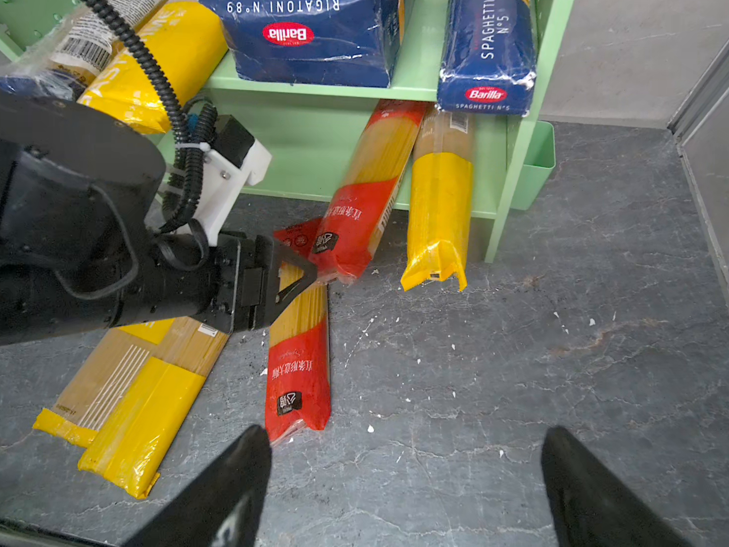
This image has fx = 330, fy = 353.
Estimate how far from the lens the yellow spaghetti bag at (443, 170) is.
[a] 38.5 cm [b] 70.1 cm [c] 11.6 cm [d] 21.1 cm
[a] 38.5 cm
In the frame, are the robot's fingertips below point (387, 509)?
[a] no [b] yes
[a] no
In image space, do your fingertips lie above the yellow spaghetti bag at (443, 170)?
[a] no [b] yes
[a] no
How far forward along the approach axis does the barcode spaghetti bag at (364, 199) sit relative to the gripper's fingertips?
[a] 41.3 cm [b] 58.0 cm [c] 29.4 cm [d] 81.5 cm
[c] 29.4 cm
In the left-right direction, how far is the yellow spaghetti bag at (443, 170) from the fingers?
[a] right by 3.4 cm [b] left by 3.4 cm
[a] right by 3.4 cm
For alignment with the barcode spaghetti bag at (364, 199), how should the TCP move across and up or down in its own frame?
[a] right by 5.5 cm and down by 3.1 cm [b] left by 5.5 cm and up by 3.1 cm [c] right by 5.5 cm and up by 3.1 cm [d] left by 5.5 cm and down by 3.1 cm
[d] left by 5.5 cm and down by 3.1 cm
